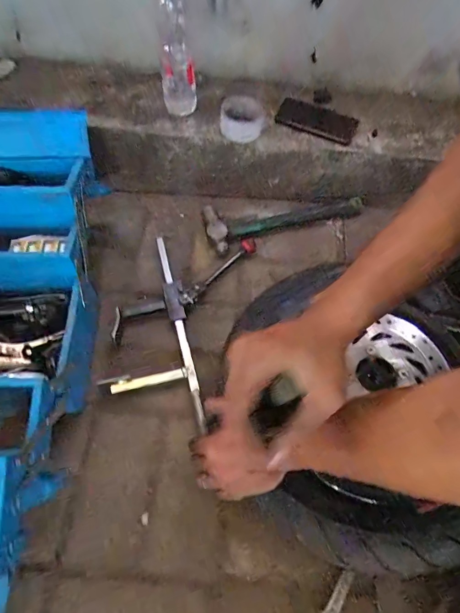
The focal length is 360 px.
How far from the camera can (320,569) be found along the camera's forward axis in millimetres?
470

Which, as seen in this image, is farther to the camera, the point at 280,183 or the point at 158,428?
the point at 280,183

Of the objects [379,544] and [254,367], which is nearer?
[254,367]

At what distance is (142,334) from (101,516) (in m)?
0.277

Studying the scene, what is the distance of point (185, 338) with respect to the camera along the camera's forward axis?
623 mm

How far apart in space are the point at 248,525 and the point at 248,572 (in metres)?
0.053

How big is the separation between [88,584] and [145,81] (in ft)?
2.812

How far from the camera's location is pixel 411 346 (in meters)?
0.543

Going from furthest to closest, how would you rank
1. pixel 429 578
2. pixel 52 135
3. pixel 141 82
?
pixel 141 82 → pixel 52 135 → pixel 429 578

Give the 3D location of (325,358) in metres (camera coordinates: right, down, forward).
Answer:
(0.078, 0.043, 0.295)

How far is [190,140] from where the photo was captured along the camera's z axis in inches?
27.71

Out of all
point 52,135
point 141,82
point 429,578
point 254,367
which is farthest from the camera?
point 141,82

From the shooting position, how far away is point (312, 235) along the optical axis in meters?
0.762

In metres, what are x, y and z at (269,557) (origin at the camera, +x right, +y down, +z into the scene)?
(0.052, 0.335, 0.480)

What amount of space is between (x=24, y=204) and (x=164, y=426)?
15.88 inches

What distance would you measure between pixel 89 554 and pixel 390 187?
0.816 metres

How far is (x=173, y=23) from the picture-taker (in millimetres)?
575

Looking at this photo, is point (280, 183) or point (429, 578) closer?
point (429, 578)

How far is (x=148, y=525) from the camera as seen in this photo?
501 mm

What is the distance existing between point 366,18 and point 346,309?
2.167 ft

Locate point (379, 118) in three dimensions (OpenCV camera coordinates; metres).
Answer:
(0.301, -0.380, 0.725)

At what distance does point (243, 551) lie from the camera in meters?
0.483

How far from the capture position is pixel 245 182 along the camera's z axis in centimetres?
73.7
